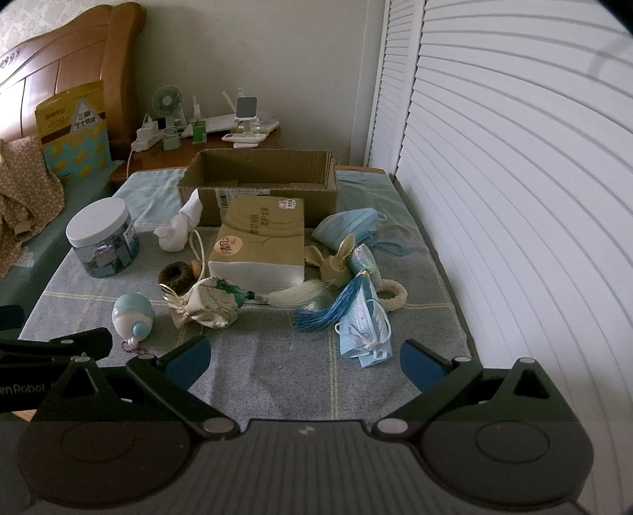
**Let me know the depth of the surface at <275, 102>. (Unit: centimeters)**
94.7 cm.

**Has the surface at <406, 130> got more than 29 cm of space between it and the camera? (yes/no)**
Yes.

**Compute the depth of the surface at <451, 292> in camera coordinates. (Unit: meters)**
0.354 m.

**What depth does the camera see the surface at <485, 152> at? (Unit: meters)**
0.276 m.

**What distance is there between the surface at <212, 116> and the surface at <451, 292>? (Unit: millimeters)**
1025 mm.

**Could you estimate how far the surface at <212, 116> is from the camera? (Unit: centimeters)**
96.6 cm.

